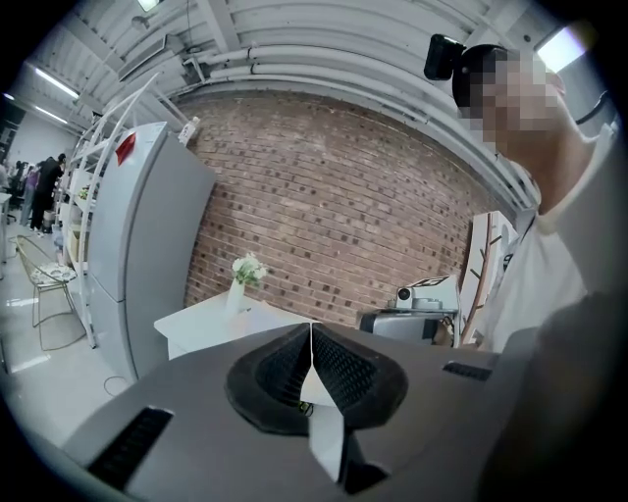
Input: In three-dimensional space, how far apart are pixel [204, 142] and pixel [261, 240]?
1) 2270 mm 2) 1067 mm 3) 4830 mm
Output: 2
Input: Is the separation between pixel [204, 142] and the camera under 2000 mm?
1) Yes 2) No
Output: 1
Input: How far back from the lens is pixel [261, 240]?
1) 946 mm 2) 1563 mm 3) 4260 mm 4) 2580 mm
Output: 1
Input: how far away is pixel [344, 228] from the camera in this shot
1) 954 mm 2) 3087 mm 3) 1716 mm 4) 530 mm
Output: 1
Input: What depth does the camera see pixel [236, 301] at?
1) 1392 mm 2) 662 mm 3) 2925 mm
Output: 2
